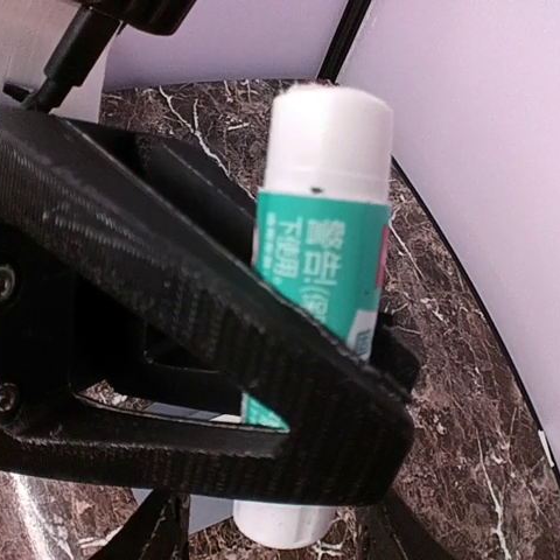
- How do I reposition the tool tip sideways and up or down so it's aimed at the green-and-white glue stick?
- Relative to where the gripper currently aims, the green-and-white glue stick lies 6 mm right and 74 mm up.
